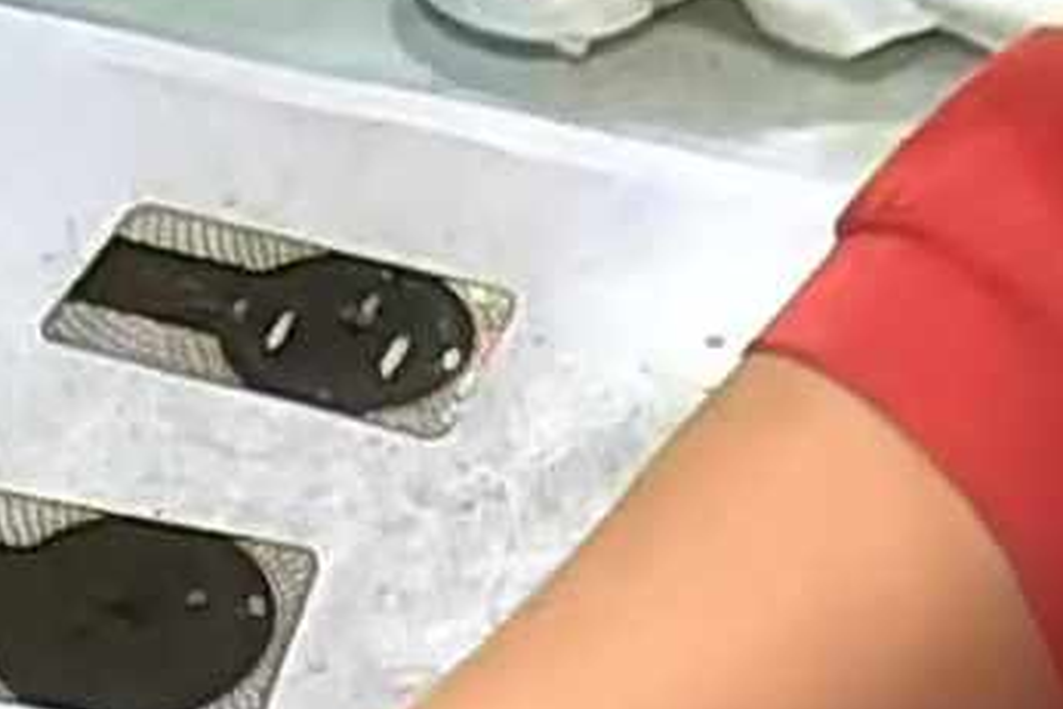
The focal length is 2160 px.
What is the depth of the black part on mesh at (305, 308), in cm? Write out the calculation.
Edge pixels: (85, 264), (481, 365)
Real size: about 8.3 cm
Size in the image = sqrt((481 - 85)^2 + (365 - 264)^2) = 409 px
Depth = focal length * real size / size in the image = 2160 * 8.3 / 409 = 43.8 cm
